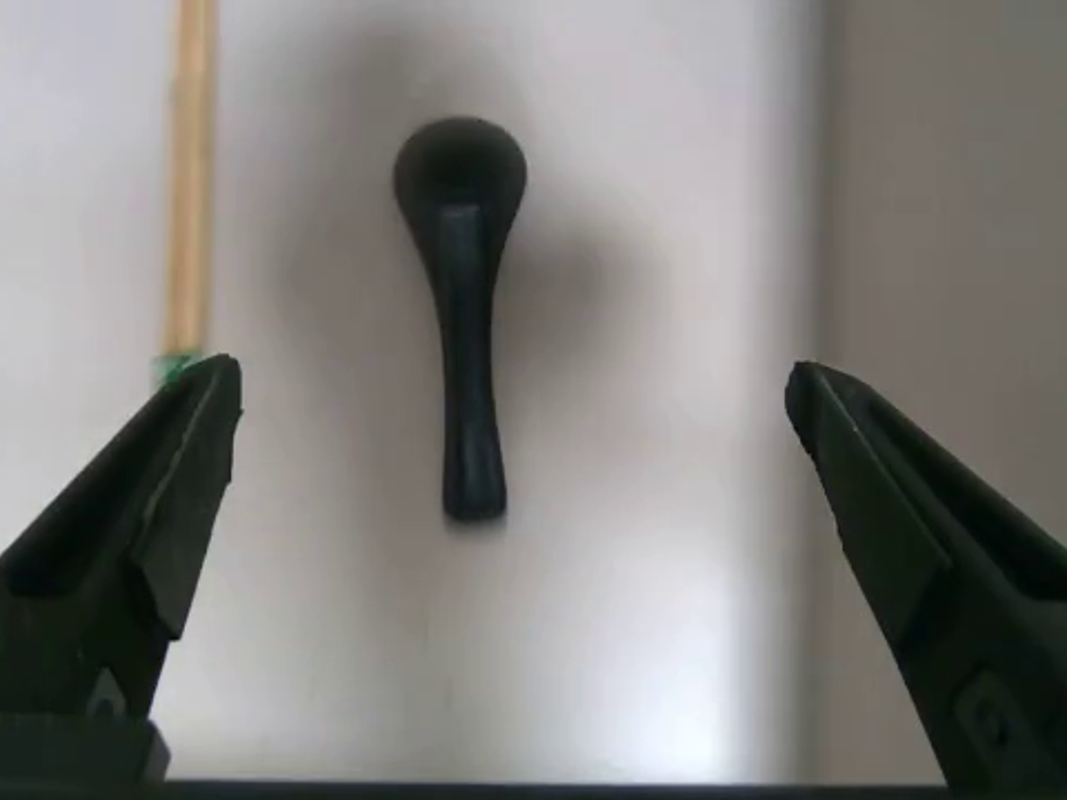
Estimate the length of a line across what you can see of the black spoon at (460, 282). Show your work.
Actual size ≈ 15.2 cm
Endpoints: (460, 118), (460, 521)
Size in the image = 521 - 118 = 403 px
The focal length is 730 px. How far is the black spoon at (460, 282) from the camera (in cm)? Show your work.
Depth = focal length × actual size / size in the image = 730 × 15.2 / 403 = 27.5 cm
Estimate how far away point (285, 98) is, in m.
0.29
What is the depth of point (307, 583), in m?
0.27
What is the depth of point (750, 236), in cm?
28.9
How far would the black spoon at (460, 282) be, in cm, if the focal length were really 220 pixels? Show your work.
Depth = focal length × actual size / size in the image = 220 × 15.2 / 403 = 8.3 cm
